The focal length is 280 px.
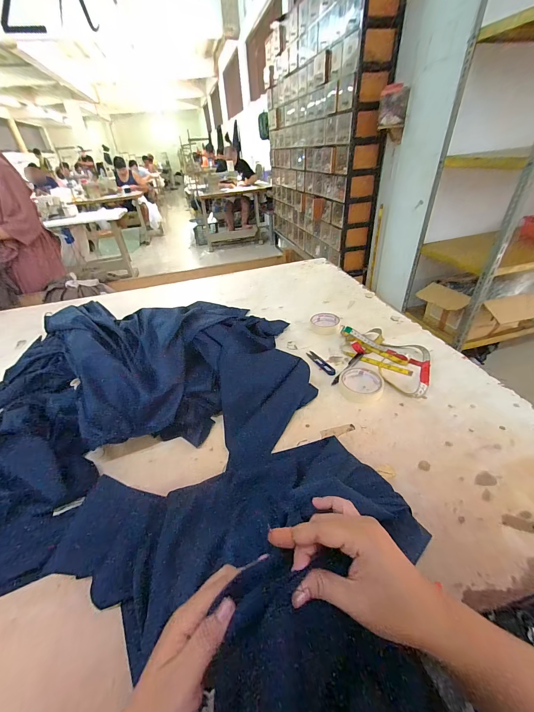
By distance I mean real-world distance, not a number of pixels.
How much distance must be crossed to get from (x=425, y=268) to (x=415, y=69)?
44.63 inches

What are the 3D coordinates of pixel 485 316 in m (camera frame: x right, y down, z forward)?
(1.144, -0.206, 1.485)

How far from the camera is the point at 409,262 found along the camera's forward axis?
185.0 centimetres

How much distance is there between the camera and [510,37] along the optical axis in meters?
1.155

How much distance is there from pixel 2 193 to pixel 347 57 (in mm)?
2064

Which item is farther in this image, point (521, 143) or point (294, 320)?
point (521, 143)

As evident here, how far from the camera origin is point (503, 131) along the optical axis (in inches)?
48.01

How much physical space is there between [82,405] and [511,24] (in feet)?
6.670

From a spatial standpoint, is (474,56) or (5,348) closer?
(5,348)

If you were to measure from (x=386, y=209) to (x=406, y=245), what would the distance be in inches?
14.01

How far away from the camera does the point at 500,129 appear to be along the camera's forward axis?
1.229 m

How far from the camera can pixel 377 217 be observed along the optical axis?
82.74 inches

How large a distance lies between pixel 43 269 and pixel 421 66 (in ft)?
7.629

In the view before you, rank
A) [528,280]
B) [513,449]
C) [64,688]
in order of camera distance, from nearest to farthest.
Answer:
[64,688]
[513,449]
[528,280]

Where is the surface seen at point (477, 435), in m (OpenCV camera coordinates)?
(0.363, 0.136, 0.488)

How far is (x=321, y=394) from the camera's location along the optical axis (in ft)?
1.948

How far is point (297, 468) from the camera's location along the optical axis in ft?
1.438

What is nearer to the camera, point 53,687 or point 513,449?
point 53,687

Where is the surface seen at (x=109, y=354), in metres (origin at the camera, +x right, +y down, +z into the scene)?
(-0.295, -0.002, 0.529)

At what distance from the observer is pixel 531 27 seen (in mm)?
1091

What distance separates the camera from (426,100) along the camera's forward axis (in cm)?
158.9

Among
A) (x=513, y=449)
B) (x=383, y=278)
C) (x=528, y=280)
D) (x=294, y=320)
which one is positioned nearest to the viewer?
(x=513, y=449)

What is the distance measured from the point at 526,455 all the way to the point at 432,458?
0.479 ft
